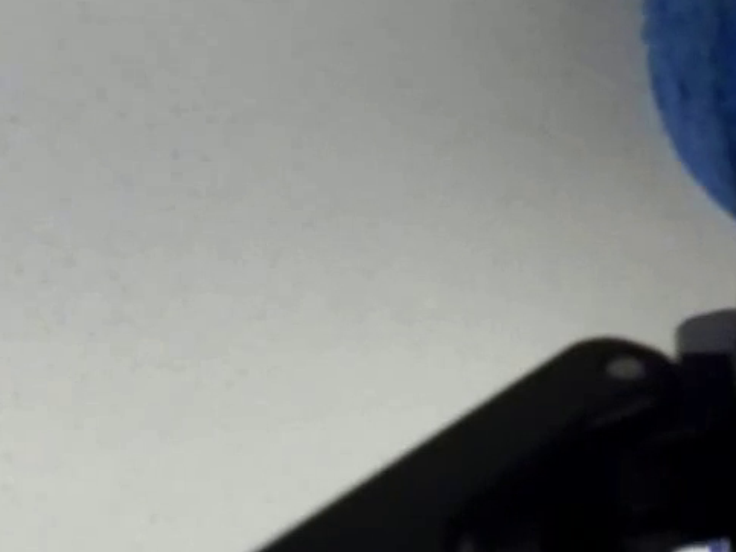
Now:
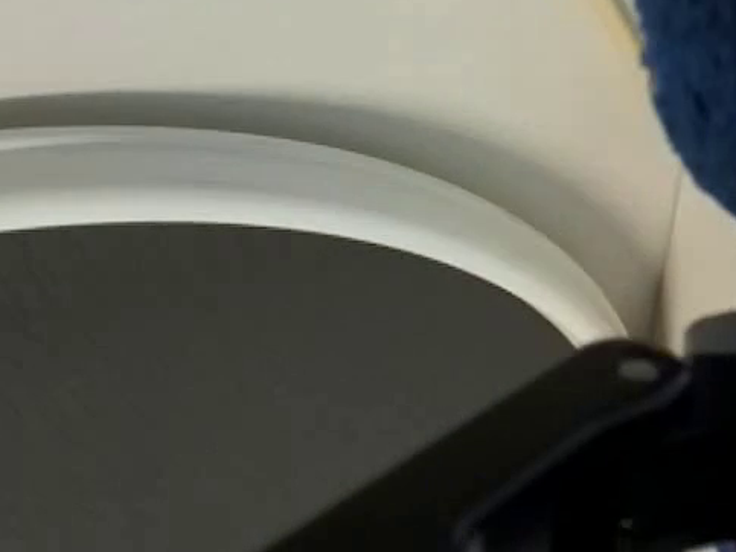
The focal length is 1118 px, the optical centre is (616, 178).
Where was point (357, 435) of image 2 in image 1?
out of view
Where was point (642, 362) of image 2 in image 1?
on the gripper
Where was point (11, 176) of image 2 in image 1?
out of view
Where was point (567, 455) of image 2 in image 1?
on the gripper
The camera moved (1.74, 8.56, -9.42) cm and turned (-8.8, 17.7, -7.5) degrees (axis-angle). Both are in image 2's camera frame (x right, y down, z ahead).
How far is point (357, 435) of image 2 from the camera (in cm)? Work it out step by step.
In image 1: out of view, so can't triangulate
Depth ≈ 39.0 cm
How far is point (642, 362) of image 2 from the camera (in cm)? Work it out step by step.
In image 1: it moves with the camera, so can't triangulate
Depth ≈ 12.1 cm
